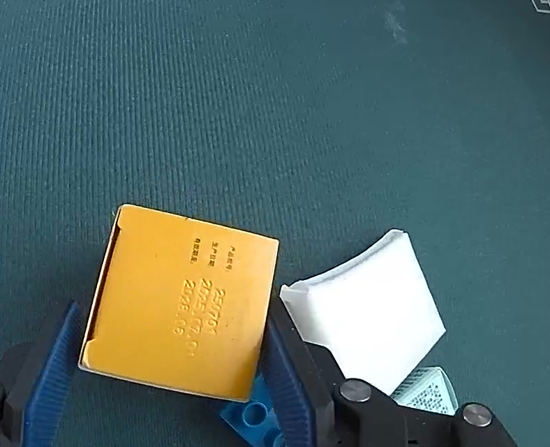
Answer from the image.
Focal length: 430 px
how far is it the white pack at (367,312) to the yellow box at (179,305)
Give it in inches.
approximately 2.7 in

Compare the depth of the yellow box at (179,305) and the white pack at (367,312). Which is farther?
the white pack

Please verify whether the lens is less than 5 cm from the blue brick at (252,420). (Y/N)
N

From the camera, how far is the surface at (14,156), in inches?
approximately 5.7 in

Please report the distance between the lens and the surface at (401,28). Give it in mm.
approximately 234 mm

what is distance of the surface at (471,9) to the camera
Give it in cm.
approximately 27.2 cm

